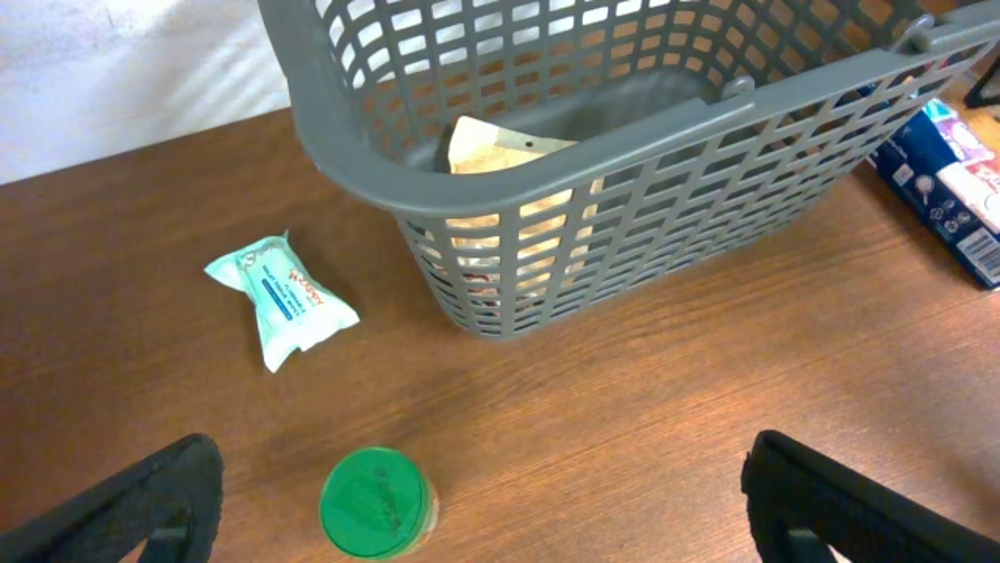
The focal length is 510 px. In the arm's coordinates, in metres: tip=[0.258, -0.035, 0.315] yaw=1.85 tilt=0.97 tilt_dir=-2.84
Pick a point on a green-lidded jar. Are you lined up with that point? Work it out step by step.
Green-lidded jar: pixel (377, 498)
Where the gripper would land, going straight down: (509, 541)
Offset right in the picture ≈ -0.083 m
Offset up in the picture ≈ 0.021 m
Picture right, in the arm's axes = (cos(yaw), sin(yaw)) = (cos(1.85), sin(1.85)) = (-0.276, 0.961)
Picture up, in the arm's axes = (-sin(yaw), cos(yaw)) = (-0.961, -0.276)
Move = offset right · picture right + offset up · picture up = -0.083 · (-0.276, 0.961) + 0.021 · (-0.961, -0.276) = (0.003, -0.086) m
New position = tip + move = (0.258, -0.035) + (0.003, -0.086) = (0.261, -0.121) m
Distance to move = √(0.003² + (-0.086)²) = 0.086 m
Lined up (within 0.02 m)? 0.086 ≥ 0.02, so no
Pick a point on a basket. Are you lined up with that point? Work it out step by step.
Basket: pixel (727, 100)
Where the gripper would land, going straight down: (509, 541)
Offset right in the picture ≈ 0.090 m
Offset up in the picture ≈ 0.147 m
Picture right, in the arm's axes = (cos(yaw), sin(yaw)) = (cos(1.85), sin(1.85)) = (-0.276, 0.961)
Picture up, in the arm's axes = (-sin(yaw), cos(yaw)) = (-0.961, -0.276)
Move = offset right · picture right + offset up · picture up = 0.090 · (-0.276, 0.961) + 0.147 · (-0.961, -0.276) = (-0.166, 0.046) m
New position = tip + move = (0.258, -0.035) + (-0.166, 0.046) = (0.092, 0.011) m
Distance to move = √((-0.166)² + 0.046²) = 0.172 m
Lined up (within 0.02 m)? 0.172 ≥ 0.02, so no
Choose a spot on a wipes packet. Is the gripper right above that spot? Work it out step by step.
Wipes packet: pixel (303, 313)
Where the gripper would land, going straight down: (509, 541)
Offset right in the picture ≈ -0.179 m
Offset up in the picture ≈ 0.174 m
Picture right, in the arm's axes = (cos(yaw), sin(yaw)) = (cos(1.85), sin(1.85)) = (-0.276, 0.961)
Picture up, in the arm's axes = (-sin(yaw), cos(yaw)) = (-0.961, -0.276)
Move = offset right · picture right + offset up · picture up = -0.179 · (-0.276, 0.961) + 0.174 · (-0.961, -0.276) = (-0.118, -0.220) m
New position = tip + move = (0.258, -0.035) + (-0.118, -0.220) = (0.140, -0.255) m
Distance to move = √((-0.118)² + (-0.220)²) = 0.250 m
Lined up (within 0.02 m)? 0.250 ≥ 0.02, so no
